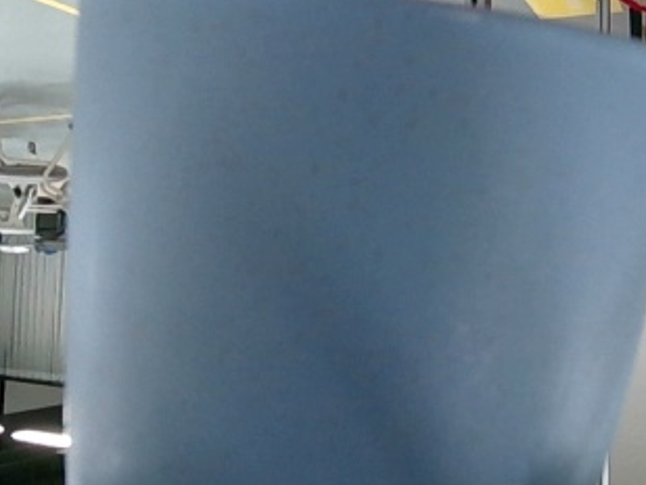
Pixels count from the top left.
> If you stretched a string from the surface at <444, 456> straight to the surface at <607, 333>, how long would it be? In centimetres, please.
2.4cm.
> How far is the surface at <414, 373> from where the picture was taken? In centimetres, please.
8.5cm.
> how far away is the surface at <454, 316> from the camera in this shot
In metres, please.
0.084m.
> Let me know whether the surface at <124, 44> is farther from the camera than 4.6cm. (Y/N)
Y.
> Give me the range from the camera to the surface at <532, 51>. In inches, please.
3.0in.
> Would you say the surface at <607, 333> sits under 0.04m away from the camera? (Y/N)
N.
